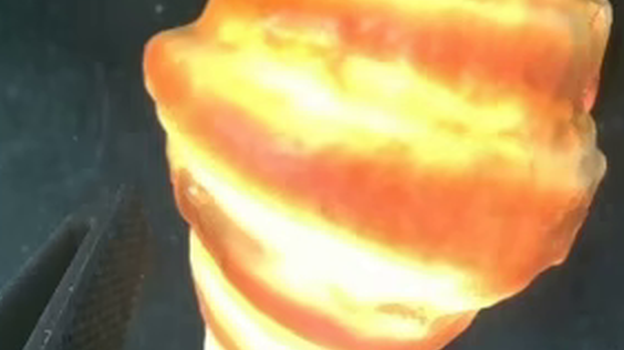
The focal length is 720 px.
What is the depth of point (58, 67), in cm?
15.3
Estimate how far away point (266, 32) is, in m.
0.108
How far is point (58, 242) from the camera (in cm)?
10.7
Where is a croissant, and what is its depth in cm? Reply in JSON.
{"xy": [390, 114], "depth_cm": 10.6}
